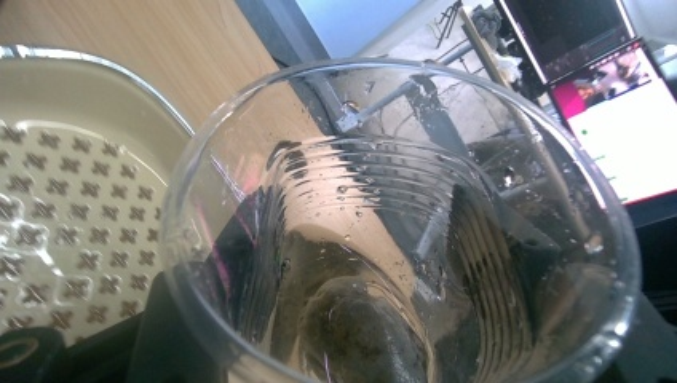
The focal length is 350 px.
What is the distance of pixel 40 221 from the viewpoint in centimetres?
12.7

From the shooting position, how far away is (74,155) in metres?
0.142

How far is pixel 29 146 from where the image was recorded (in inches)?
5.17

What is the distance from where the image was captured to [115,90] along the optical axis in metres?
0.146

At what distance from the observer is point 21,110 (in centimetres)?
12.8

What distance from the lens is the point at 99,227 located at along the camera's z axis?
0.459 ft

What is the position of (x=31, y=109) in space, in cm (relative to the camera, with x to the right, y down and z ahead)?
(-11.6, -3.1, 13.0)

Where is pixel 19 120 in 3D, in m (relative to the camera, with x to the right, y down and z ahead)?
(-0.119, -0.026, 0.129)

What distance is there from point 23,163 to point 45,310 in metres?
0.055

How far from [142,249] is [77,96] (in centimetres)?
6.8

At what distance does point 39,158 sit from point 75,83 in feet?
0.106

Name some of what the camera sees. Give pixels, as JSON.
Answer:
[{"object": "clear plastic cup", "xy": [399, 232]}]

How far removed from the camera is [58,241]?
128 mm

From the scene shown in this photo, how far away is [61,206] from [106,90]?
50 millimetres

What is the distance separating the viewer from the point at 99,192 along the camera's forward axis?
144mm
